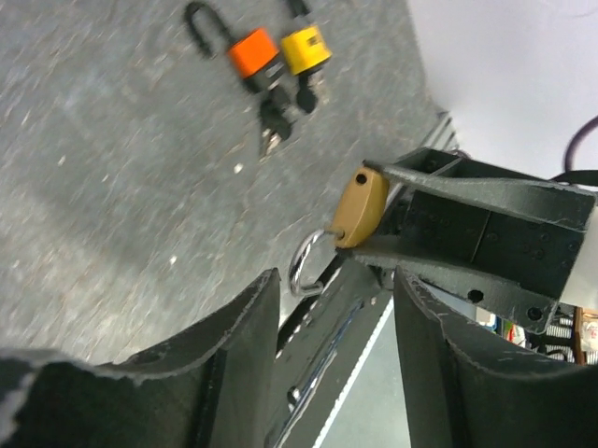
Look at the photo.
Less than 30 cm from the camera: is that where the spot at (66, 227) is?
yes

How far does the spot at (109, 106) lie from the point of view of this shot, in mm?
Maybe 278 mm.

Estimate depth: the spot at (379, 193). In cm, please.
18.4 cm from the camera.

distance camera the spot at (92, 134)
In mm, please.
270 mm, roughly.

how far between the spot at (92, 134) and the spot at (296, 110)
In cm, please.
About 20.4 cm.

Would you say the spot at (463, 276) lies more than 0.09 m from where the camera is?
yes

